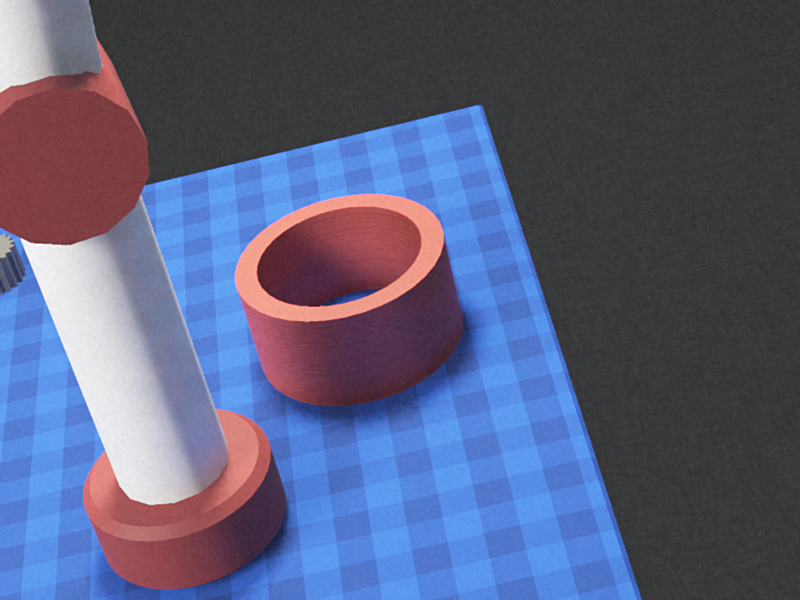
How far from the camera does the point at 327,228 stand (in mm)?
838

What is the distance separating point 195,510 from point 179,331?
7.4cm

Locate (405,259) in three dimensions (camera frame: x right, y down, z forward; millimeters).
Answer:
(3, -19, 838)

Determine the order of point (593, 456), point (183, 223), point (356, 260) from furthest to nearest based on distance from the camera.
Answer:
point (183, 223) → point (356, 260) → point (593, 456)

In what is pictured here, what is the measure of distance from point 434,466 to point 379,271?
13.6cm

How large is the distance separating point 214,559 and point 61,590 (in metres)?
0.072

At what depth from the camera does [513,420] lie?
761mm

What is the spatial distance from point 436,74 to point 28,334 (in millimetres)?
1771

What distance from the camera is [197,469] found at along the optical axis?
0.705 metres

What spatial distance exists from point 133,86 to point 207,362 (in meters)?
1.996

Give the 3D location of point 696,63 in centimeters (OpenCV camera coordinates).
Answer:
(41.2, -32.8, 248.3)

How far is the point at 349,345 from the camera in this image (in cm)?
77.2

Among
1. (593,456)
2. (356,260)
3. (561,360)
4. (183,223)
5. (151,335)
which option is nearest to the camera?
(151,335)

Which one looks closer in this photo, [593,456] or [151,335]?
[151,335]

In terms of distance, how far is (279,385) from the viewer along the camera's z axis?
806 millimetres

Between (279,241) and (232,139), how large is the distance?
177.4cm

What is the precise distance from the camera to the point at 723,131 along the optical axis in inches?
91.76

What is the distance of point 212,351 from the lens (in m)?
0.845

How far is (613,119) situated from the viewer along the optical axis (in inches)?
94.87

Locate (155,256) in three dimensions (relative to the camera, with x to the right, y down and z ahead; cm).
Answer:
(-9.1, -1.6, 66.2)

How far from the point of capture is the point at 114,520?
2.320 ft

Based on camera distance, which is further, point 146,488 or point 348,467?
point 348,467

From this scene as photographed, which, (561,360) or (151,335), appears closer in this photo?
(151,335)
